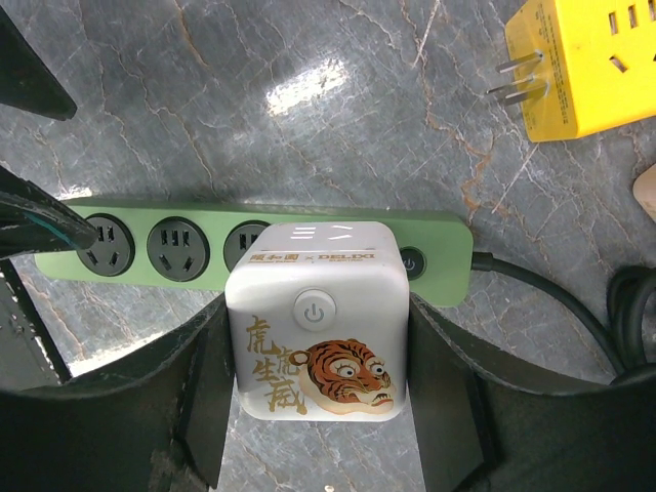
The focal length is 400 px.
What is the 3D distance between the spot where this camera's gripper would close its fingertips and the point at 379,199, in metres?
0.098

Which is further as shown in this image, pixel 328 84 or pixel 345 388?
pixel 328 84

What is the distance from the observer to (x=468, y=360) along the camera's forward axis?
0.280 ft

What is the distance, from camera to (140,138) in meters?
0.240

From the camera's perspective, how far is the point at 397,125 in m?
0.218

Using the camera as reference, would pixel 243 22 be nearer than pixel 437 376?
No

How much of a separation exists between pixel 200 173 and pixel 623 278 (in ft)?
0.792

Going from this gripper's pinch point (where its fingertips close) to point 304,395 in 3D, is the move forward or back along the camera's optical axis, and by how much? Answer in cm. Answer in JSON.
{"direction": "back", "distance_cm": 2.3}

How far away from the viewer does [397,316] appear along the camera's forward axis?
119mm

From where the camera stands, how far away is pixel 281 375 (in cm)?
12.5

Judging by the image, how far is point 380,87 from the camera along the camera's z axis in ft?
0.704

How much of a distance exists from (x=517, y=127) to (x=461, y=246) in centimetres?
7.2

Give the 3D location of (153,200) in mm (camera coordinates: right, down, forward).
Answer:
(-107, -29, 248)

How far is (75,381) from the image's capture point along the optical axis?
7.1cm

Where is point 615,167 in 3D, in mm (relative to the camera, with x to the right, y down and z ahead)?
(151, -41, 207)

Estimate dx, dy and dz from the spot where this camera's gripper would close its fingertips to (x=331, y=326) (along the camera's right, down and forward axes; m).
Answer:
(0.004, 0.003, -0.029)

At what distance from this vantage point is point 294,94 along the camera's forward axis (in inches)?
8.73

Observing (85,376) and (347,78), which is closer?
(85,376)

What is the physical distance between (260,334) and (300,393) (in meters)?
0.023

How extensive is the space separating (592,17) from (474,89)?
0.222 feet

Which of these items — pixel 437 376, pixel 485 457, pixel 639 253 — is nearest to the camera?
pixel 485 457

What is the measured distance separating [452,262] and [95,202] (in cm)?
20.4

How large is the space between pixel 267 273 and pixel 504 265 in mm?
144

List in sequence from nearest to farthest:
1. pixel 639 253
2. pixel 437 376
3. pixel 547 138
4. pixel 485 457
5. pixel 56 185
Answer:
pixel 485 457 < pixel 437 376 < pixel 547 138 < pixel 639 253 < pixel 56 185

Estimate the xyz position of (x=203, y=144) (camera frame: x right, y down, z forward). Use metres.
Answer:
(-0.072, -0.061, 0.236)

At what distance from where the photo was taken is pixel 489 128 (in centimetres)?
21.1

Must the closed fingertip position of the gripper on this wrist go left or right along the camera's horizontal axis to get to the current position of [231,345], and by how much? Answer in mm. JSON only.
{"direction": "left", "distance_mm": 29}
